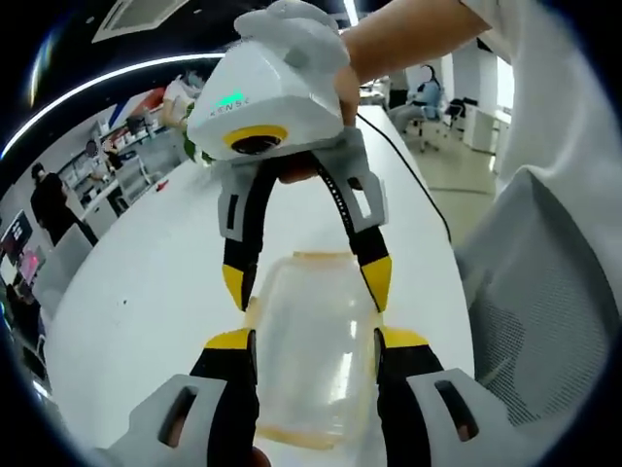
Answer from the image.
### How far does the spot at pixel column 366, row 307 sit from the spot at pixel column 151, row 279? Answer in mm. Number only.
406

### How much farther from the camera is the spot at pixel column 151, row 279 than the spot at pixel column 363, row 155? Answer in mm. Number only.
197

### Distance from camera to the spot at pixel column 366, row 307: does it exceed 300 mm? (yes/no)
no

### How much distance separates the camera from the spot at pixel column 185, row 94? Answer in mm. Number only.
948

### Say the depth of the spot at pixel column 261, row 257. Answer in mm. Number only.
323

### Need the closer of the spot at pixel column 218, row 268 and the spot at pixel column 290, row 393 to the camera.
spot at pixel column 290, row 393

